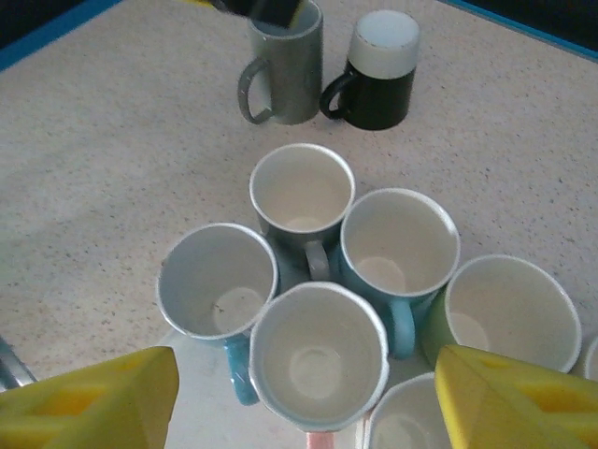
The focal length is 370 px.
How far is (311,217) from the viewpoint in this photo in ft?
1.12

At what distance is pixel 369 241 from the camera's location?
1.034 ft

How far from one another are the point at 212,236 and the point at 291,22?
162mm

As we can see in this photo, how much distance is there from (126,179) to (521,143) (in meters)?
0.46

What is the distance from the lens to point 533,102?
456 millimetres

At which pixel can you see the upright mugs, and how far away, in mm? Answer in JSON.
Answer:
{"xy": [300, 193], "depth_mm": 321}

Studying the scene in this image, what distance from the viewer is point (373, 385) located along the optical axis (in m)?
0.20

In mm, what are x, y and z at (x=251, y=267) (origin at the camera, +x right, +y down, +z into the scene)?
(-40, 32, 303)

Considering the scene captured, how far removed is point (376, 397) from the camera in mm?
198

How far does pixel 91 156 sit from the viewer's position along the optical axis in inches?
16.95

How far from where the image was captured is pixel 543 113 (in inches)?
17.57

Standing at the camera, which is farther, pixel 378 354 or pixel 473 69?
pixel 473 69

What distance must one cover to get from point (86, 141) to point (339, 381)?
39.9 cm

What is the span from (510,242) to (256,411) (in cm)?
29.0

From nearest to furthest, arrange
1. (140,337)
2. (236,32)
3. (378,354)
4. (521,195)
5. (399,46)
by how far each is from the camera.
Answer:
1. (378,354)
2. (140,337)
3. (399,46)
4. (521,195)
5. (236,32)

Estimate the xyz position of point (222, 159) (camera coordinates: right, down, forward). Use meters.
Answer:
(-0.090, -0.080, 0.424)

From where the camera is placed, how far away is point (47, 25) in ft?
1.87

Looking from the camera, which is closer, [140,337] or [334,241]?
[334,241]
